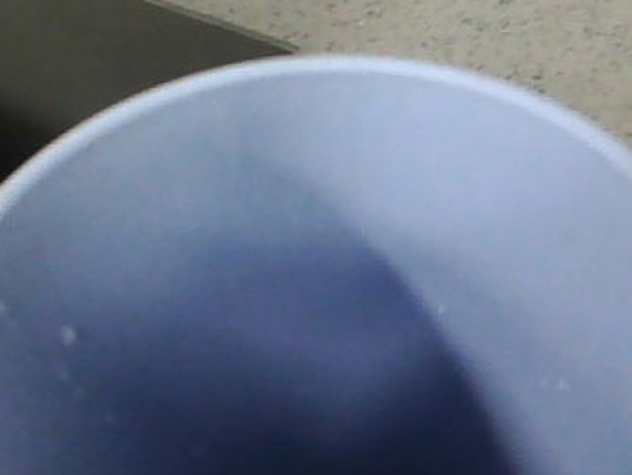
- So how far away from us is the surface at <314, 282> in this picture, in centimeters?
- Its depth is about 13 centimeters.
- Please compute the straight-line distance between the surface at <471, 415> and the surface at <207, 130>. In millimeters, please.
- Somewhere around 59 millimeters.
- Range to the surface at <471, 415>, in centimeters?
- The depth is 13 centimeters.
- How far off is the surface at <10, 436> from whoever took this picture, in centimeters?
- Maybe 9 centimeters.
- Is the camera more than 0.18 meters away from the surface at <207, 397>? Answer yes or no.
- no
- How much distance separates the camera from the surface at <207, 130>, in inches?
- Looks like 4 inches.
